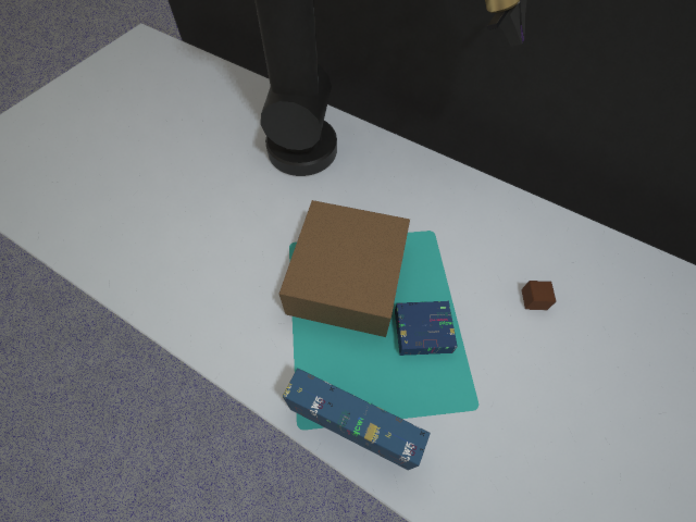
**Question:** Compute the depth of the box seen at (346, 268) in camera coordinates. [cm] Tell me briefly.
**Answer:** That's 59 cm.

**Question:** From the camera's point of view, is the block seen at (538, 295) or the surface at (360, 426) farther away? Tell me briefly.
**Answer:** Probably the block seen at (538, 295).

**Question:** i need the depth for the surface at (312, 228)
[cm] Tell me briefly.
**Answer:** Its depth is about 62 cm.

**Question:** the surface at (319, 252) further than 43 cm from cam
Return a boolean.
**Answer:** true

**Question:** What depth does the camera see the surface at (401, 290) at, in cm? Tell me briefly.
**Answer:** Its depth is about 66 cm.

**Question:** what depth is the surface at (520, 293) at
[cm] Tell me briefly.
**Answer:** Roughly 66 cm.

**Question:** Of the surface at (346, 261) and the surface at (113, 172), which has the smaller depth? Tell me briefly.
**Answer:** Should be the surface at (346, 261).

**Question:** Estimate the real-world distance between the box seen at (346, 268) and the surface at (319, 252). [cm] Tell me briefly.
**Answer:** 5 cm

